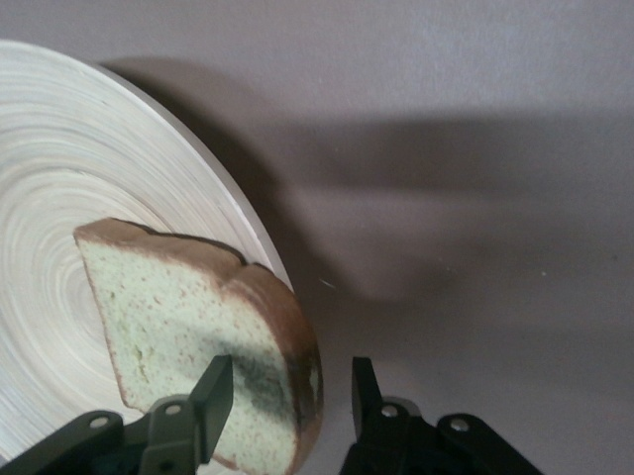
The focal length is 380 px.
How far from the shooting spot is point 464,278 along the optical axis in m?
0.17

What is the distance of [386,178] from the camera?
17.1cm

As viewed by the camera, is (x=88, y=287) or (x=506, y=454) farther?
(x=88, y=287)

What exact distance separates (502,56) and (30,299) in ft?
1.01

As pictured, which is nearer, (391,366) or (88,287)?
(391,366)

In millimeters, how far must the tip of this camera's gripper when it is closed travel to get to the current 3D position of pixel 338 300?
49

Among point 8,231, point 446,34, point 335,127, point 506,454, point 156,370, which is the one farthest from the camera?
point 8,231

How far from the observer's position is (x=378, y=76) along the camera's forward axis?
15.9 cm

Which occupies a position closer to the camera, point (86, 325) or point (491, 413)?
point (491, 413)

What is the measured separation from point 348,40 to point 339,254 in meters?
0.10

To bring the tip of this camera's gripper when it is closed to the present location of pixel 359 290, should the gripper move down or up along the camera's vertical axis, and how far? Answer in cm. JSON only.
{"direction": "up", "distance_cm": 3.4}

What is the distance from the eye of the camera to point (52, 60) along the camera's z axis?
160 mm

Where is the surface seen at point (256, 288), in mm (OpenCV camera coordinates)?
(-24, 19, 147)

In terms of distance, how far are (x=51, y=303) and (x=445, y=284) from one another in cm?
25.1

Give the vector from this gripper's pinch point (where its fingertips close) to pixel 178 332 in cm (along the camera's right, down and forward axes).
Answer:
(-5.4, -1.7, 1.2)

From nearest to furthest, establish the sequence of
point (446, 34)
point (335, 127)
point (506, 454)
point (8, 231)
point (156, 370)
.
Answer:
point (506, 454) → point (446, 34) → point (335, 127) → point (156, 370) → point (8, 231)

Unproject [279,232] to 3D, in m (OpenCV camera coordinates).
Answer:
(-0.020, -0.004, 0.197)

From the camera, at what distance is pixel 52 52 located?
0.16m

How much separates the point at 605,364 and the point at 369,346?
104mm

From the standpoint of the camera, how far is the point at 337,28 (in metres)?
0.16

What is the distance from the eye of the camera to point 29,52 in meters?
0.16

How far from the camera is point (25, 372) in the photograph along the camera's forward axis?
277 millimetres

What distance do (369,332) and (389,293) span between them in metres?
0.03

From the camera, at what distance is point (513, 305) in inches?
6.69

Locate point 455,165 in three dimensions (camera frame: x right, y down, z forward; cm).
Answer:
(5.7, -3.1, 16.0)

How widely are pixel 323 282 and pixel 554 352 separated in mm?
111

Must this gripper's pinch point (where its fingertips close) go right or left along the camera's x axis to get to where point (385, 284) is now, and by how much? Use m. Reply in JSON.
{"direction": "right", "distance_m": 0.043}
